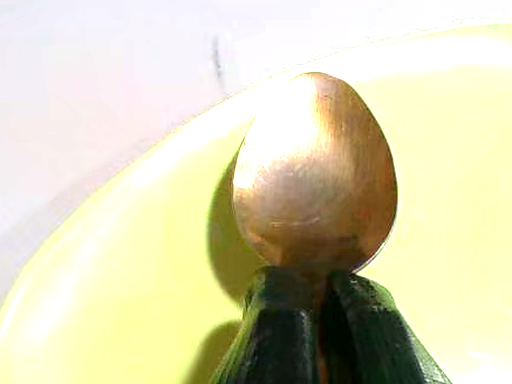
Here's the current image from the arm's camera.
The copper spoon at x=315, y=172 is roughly 4.4 centimeters across.
